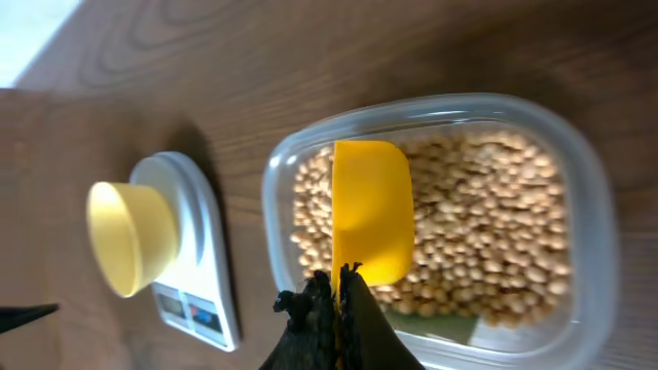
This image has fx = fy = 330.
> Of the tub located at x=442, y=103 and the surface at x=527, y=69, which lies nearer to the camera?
the tub located at x=442, y=103
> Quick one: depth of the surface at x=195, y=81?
about 13.9 inches
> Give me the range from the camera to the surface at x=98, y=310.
about 25.9 inches
